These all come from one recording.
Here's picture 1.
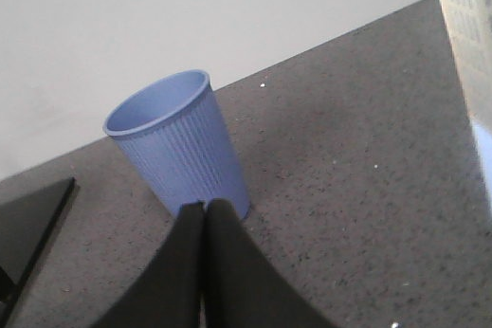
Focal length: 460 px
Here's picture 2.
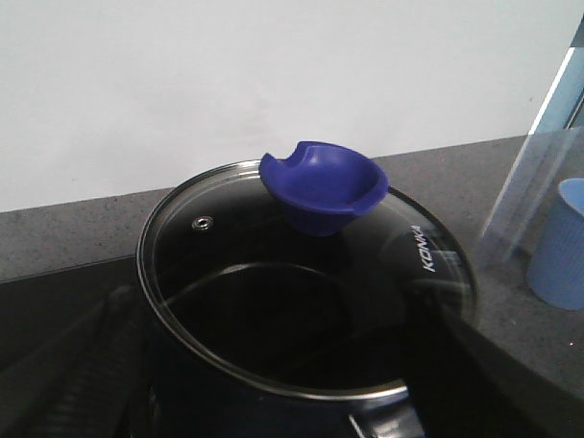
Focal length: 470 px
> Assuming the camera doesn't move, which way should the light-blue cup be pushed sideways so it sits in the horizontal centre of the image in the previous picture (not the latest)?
right
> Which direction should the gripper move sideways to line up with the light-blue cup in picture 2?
right
